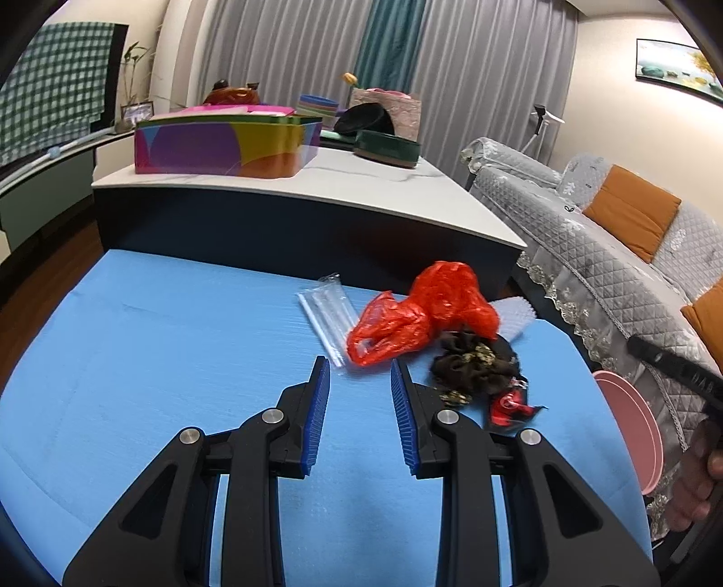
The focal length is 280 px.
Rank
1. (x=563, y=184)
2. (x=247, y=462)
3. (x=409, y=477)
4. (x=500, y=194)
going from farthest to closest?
(x=563, y=184) > (x=500, y=194) > (x=409, y=477) > (x=247, y=462)

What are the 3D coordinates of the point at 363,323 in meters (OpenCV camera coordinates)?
(0.001, 0.024, 0.223)

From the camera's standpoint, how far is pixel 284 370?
0.21 metres

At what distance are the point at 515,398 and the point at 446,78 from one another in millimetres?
2167

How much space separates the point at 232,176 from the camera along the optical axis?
0.892 ft

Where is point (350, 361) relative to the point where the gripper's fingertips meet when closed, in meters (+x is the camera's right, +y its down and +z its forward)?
(-0.010, 0.023, 0.103)

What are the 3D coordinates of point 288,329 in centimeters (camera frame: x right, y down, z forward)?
(-6.7, 3.2, 24.7)

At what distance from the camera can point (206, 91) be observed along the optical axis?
1436 mm

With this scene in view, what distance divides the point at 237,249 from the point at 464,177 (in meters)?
2.15

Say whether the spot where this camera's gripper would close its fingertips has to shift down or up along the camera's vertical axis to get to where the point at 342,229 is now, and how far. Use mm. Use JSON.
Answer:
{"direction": "up", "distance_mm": 101}

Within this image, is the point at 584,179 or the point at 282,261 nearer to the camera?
the point at 282,261

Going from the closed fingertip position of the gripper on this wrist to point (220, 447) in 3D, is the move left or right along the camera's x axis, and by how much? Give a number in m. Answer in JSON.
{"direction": "left", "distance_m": 0.042}

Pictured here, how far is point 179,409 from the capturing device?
0.516 ft

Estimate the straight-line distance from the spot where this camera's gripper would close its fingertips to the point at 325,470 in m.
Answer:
0.09

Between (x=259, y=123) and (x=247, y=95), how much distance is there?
0.18 meters

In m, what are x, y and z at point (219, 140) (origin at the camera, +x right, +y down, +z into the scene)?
(-0.159, -0.173, 0.246)

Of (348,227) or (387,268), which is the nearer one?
(348,227)

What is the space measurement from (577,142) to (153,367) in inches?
98.59

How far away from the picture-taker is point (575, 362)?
29.1 centimetres

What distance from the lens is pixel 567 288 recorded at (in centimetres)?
71.3

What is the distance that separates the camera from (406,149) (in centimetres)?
51.4

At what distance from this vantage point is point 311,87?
60.91 inches

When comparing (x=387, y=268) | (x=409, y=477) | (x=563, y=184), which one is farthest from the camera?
(x=563, y=184)

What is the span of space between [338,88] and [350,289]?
1.91 m

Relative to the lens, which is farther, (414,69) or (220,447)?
(414,69)

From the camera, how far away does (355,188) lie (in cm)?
30.9

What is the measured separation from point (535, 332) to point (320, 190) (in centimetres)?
33.1
